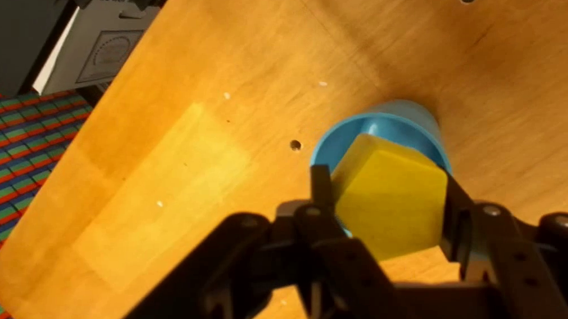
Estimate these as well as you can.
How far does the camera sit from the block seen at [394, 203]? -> 140 mm.
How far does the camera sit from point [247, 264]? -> 107 mm.
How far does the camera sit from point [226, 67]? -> 327 mm.
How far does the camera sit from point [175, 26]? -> 336 mm.
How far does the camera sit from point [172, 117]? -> 369 mm.
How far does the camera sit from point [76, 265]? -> 512 mm.
